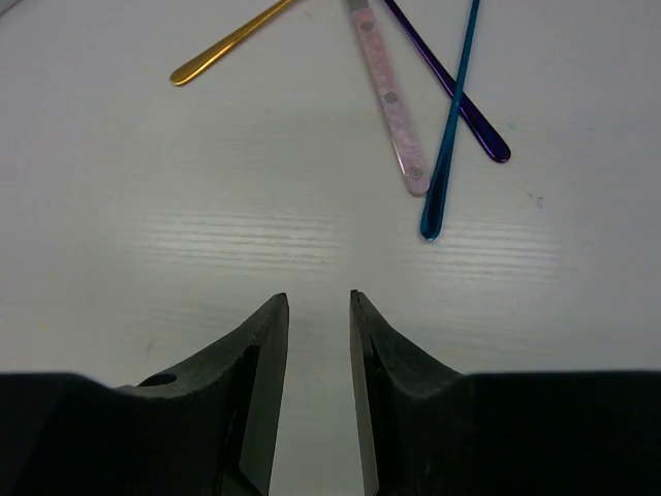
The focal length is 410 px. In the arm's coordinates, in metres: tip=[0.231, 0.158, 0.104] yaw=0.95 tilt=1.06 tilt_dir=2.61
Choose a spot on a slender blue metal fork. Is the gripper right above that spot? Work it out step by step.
Slender blue metal fork: pixel (435, 206)
Going straight down, the gripper lands at: (347, 310)
Offset right in the image ≈ 0.052 m
Offset up in the image ≈ 0.057 m
Image right, in the arm's axes = (cos(yaw), sin(yaw)) = (cos(0.95), sin(0.95)) = (0.582, 0.813)
Image up, in the arm's axes = (-sin(yaw), cos(yaw)) = (-0.813, 0.582)
Move = offset right × image right + offset up × image up = 0.052 × (0.582, 0.813) + 0.057 × (-0.813, 0.582) = (-0.016, 0.075) m
Target = tip + move = (0.231, 0.158) + (-0.016, 0.075) = (0.215, 0.233) m
Length of the move = √((-0.016)² + 0.075²) = 0.077 m
Lined up (within 0.02 m)? 0.077 ≥ 0.02, so no
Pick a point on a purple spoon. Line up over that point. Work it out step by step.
Purple spoon: pixel (492, 142)
Going straight down, the gripper lands at: (347, 310)
Offset right in the image ≈ 0.086 m
Offset up in the image ≈ 0.092 m
Image right, in the arm's axes = (cos(yaw), sin(yaw)) = (cos(0.95), sin(0.95)) = (0.582, 0.813)
Image up, in the arm's axes = (-sin(yaw), cos(yaw)) = (-0.813, 0.582)
Move = offset right × image right + offset up × image up = 0.086 × (0.582, 0.813) + 0.092 × (-0.813, 0.582) = (-0.025, 0.123) m
Target = tip + move = (0.231, 0.158) + (-0.025, 0.123) = (0.206, 0.281) m
Length of the move = √((-0.025)² + 0.123²) = 0.126 m
Lined up before moving (within 0.02 m)? 0.126 ≥ 0.02, so no
